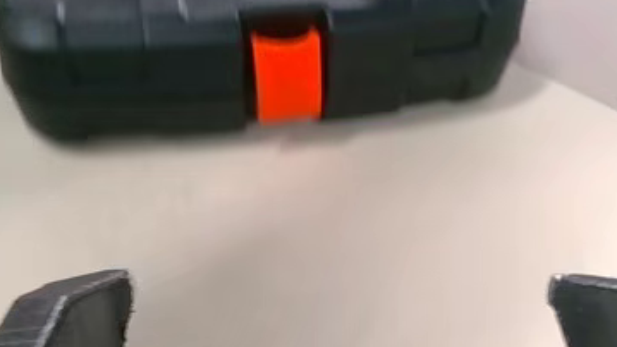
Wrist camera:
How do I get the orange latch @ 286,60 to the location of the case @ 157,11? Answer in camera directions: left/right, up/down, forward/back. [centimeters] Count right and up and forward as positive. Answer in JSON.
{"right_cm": -5.0, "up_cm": 1.8, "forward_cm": -0.6}
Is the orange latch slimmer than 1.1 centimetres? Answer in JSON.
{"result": false}
